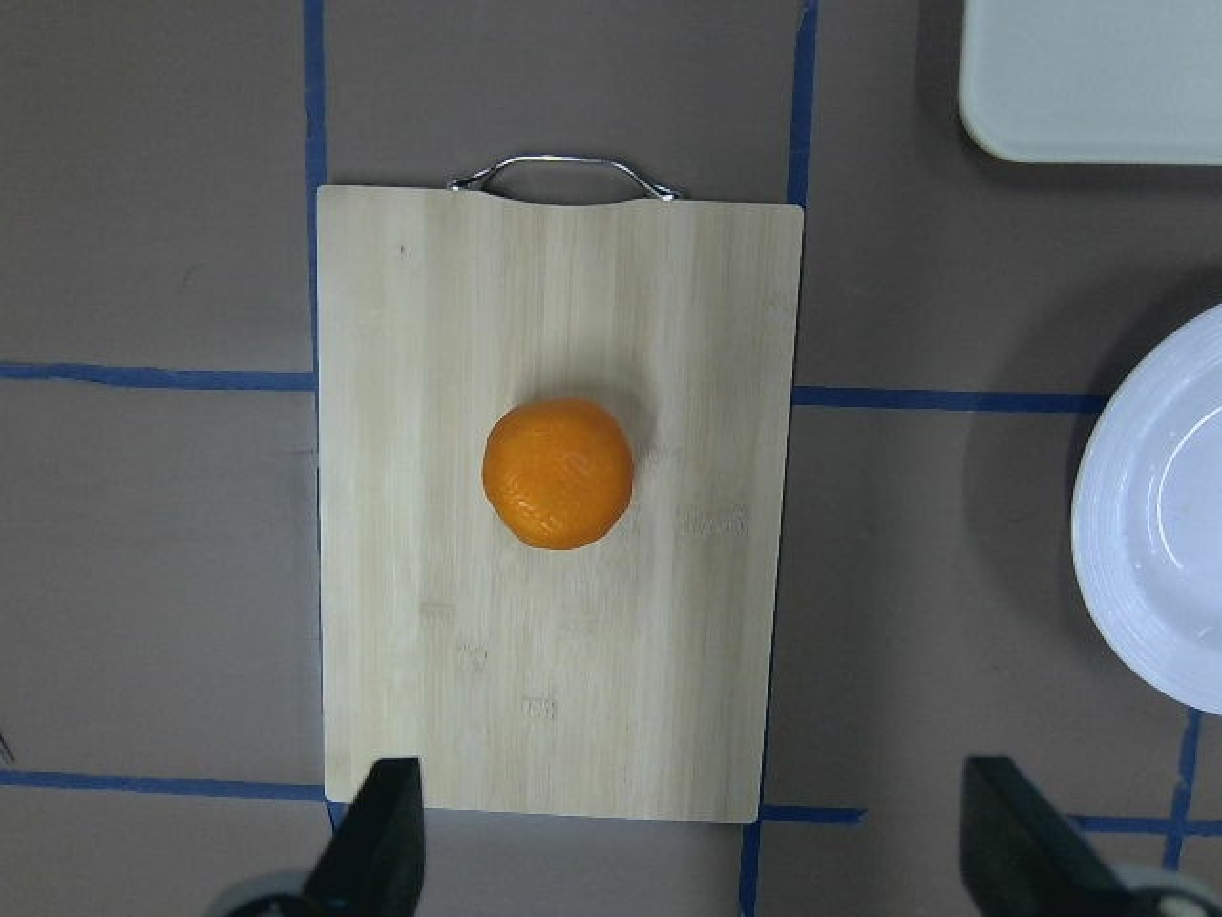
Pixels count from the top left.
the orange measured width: 6.9cm
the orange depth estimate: 38.9cm
